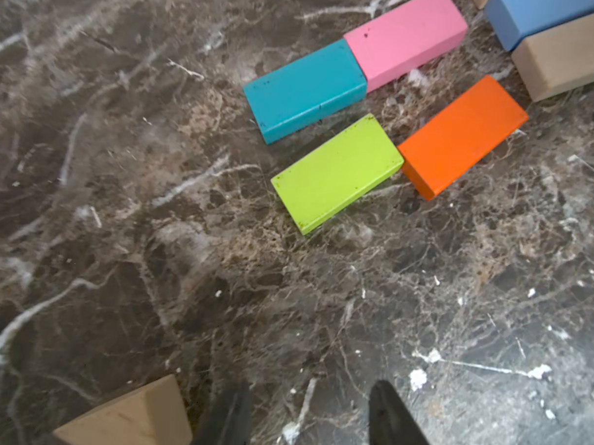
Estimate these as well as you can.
Prompt: Please work out how wide the dark orange block near x=482, y=117 is. Roughly is fine.
Response: roughly 1 inch

Prompt: The lime-green brick near x=355, y=161 less wide than 3 inches?
Response: yes

Prompt: At what distance from the camera does the pink brick near x=423, y=29 appear? Roughly is fine.
Response: roughly 7 inches

Prompt: Could a parallel gripper set to 0.6 inches close around the pink brick near x=423, y=29?
Response: no

